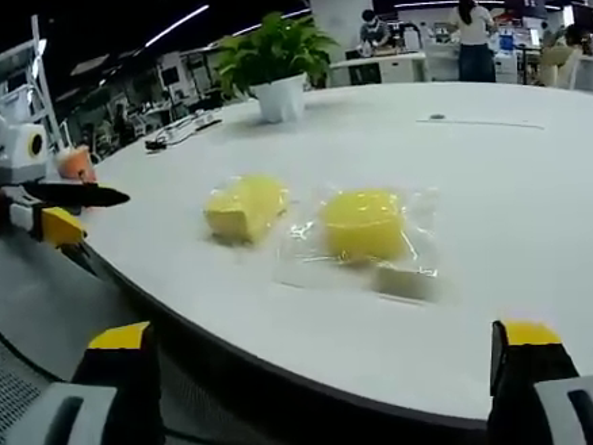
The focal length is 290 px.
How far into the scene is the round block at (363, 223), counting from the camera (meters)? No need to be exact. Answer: About 0.25 m.
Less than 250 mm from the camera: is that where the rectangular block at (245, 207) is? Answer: no
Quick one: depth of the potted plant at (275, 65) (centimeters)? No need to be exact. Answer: Somewhere near 70 cm.
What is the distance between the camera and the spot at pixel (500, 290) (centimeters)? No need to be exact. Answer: Close to 18 cm.
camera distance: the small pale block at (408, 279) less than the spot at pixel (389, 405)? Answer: no
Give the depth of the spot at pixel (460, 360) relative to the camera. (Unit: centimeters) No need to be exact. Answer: 15 cm, roughly.
